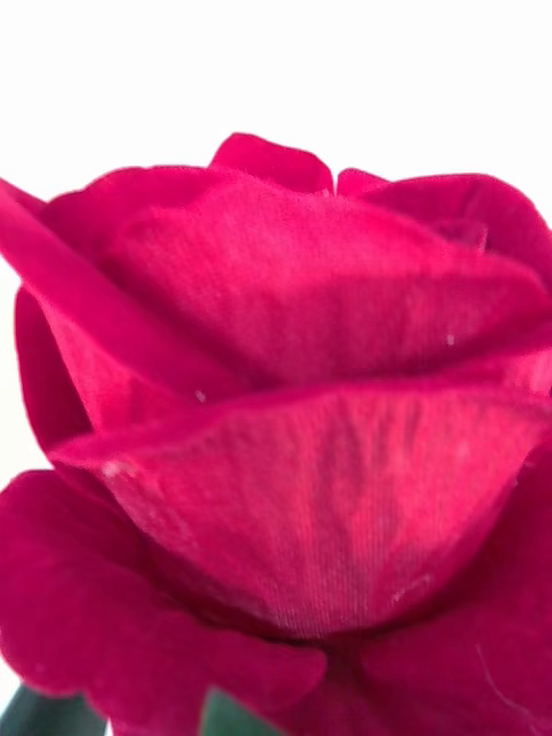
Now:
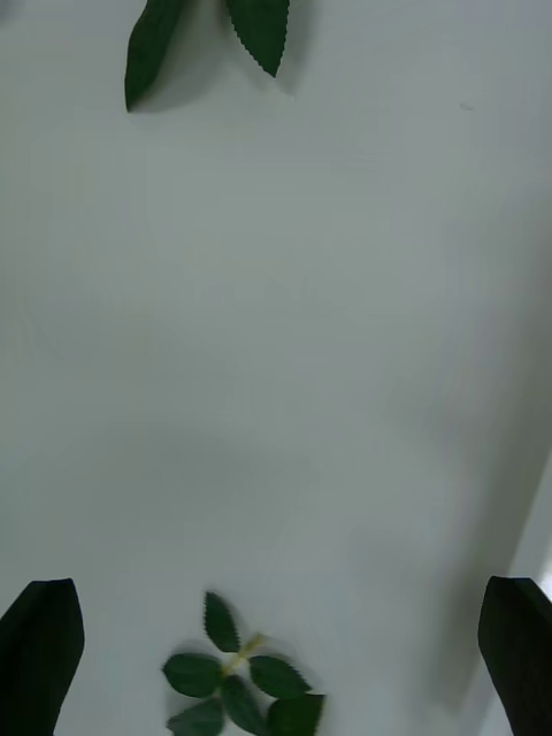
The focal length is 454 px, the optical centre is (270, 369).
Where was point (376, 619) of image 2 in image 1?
out of view
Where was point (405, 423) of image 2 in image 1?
out of view
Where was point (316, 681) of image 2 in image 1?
out of view
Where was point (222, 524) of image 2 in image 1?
out of view
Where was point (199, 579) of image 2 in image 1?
out of view
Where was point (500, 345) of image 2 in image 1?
out of view
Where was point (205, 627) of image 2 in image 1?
out of view
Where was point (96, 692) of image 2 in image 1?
out of view
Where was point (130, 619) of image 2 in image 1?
out of view
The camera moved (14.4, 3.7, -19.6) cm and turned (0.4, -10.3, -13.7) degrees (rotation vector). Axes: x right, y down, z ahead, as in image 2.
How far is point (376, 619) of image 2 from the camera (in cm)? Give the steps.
Match in image 1: out of view, so can't triangulate
Depth by eye ≈ 27.7 cm
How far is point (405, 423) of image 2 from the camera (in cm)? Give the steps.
Match in image 1: out of view, so can't triangulate
Depth by eye ≈ 24.1 cm
